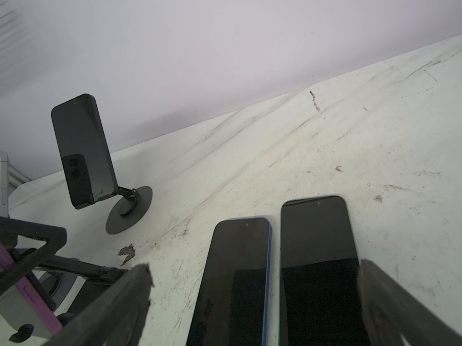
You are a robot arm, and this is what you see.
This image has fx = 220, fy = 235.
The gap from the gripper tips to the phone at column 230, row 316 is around 0.134 m.
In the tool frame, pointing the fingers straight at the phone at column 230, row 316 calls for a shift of 0.017 m left and 0.124 m down.
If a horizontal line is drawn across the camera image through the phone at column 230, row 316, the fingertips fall above it.
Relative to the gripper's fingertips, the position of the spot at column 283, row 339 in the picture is lower.
